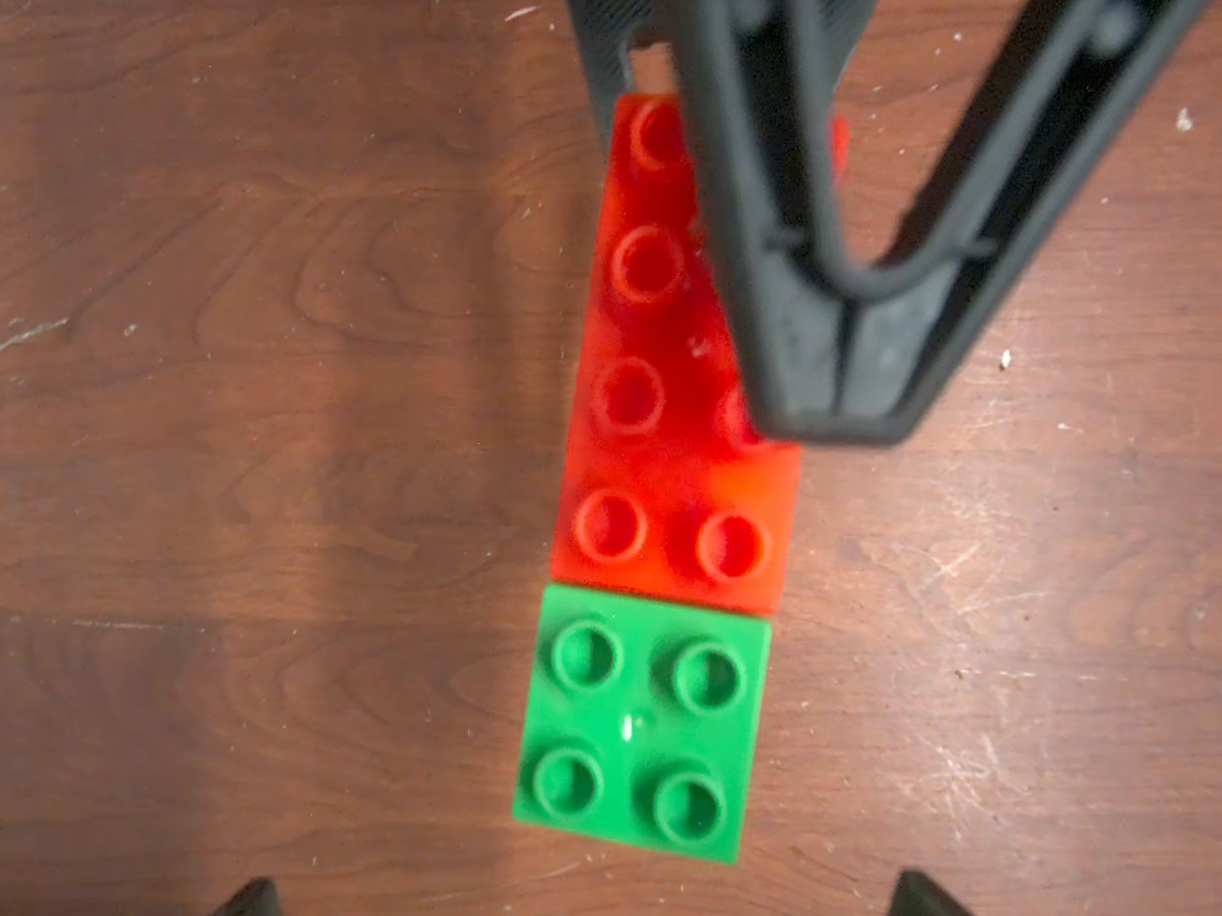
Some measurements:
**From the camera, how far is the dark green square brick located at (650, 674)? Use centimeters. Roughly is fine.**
8 cm

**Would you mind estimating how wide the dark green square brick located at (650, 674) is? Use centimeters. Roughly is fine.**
3 cm

